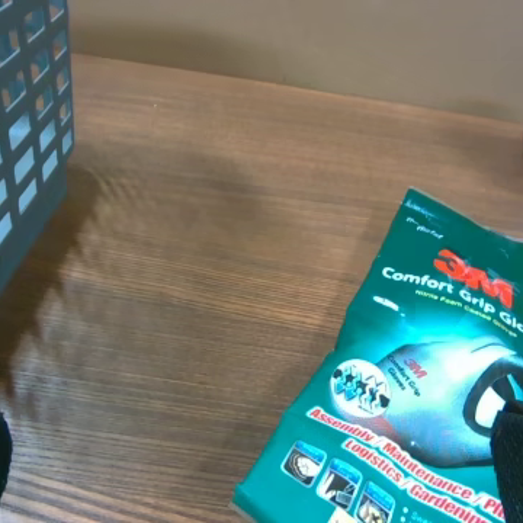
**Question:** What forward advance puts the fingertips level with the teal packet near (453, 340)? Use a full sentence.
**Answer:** The forward distance from the fingertips along the tool axis to the teal packet near (453, 340) is 156 millimetres.

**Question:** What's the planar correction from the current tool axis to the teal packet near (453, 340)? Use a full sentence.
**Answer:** The gripper should go 117 millimetres to the right and 89 millimetres down.

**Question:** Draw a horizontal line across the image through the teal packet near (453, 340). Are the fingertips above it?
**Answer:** No.

